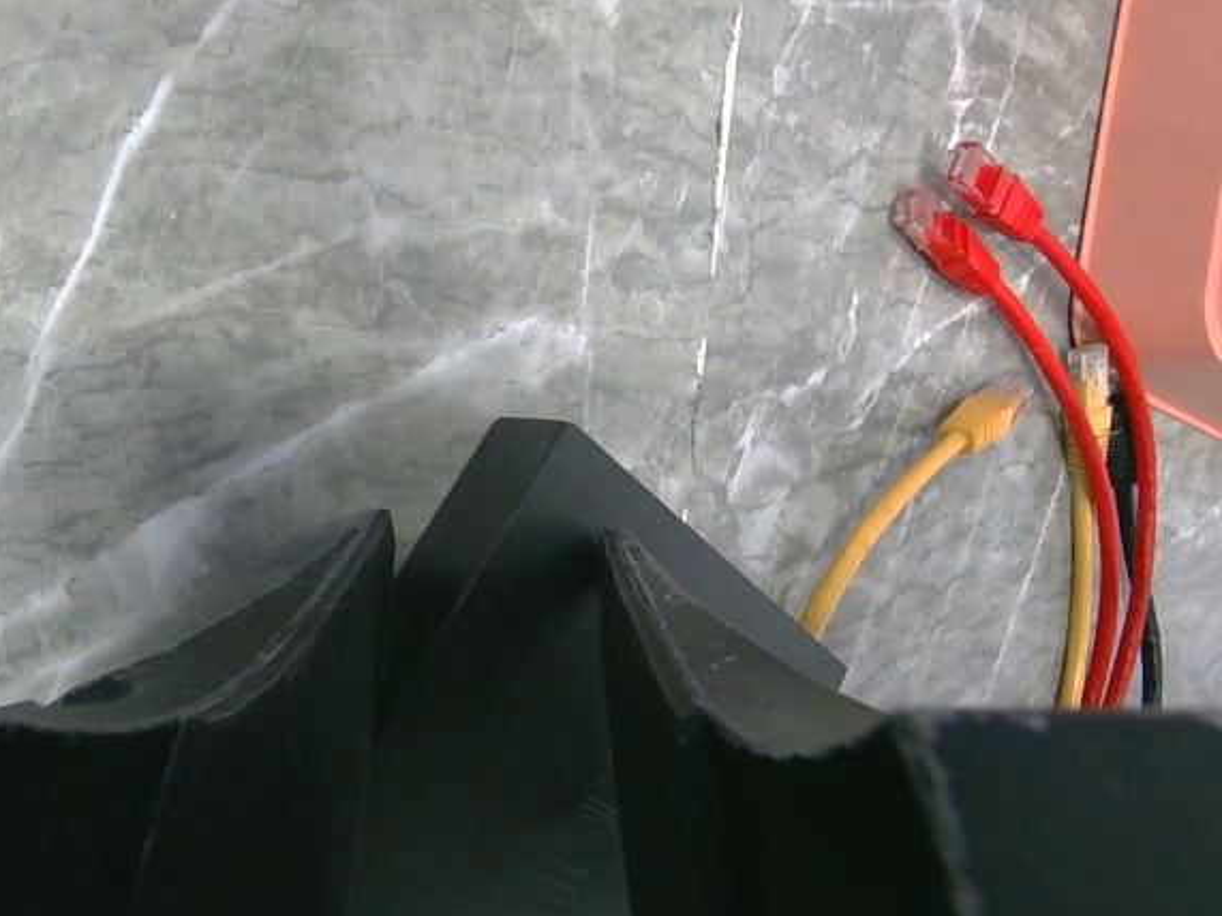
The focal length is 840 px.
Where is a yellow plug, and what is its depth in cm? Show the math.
Location: (981, 420)
Edges: (968, 396), (1006, 434)
Span in pixels = √((1006 − 968)² + (434 − 396)²) = 54 px
Real span ≈ 1.5 cm
Distance from the camera = focal length × real span / span in pixels = 840 × 1.5 / 54 = 23.3 cm
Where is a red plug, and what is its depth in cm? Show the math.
Location: (987, 185)
Edges: (976, 214), (1012, 171)
Span in pixels = √((1012 − 976)² + (214 − 171)²) = 56 px
Real span ≈ 1.7 cm
Distance from the camera = focal length × real span / span in pixels = 840 × 1.7 / 56 = 25.5 cm
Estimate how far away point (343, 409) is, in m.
0.151
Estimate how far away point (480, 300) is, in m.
0.164
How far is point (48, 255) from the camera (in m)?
0.124
